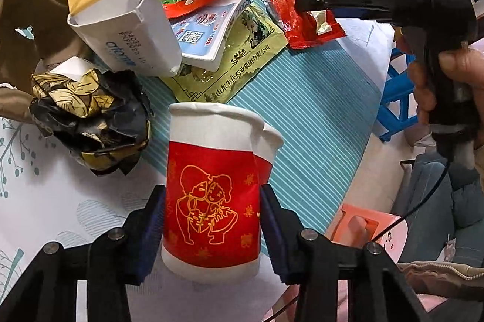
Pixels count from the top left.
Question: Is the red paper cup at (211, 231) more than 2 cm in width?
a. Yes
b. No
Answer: a.

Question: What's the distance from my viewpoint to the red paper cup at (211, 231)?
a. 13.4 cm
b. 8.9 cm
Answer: b.

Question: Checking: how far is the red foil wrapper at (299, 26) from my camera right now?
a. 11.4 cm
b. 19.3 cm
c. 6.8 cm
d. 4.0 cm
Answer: b.

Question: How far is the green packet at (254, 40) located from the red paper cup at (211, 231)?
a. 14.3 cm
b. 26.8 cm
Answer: a.

